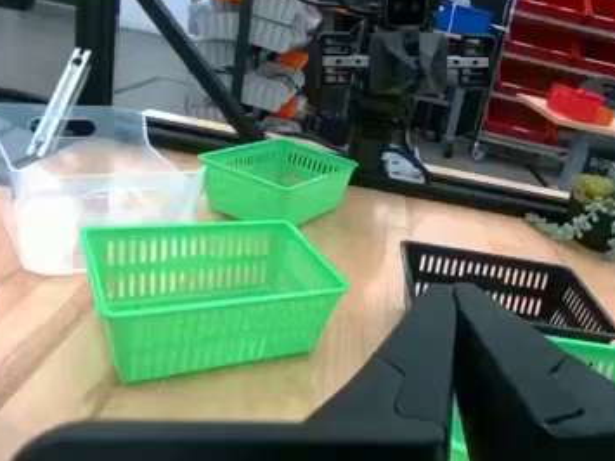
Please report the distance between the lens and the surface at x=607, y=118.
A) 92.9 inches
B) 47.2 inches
A
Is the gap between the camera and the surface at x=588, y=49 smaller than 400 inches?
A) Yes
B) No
A
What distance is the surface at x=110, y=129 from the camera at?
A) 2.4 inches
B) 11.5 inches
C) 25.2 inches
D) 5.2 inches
C
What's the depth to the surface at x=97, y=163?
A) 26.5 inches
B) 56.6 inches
A
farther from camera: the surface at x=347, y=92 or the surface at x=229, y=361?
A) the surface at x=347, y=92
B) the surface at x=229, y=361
A
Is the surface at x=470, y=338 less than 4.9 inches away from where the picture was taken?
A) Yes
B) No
A
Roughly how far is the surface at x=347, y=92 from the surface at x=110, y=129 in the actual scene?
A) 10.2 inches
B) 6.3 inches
A
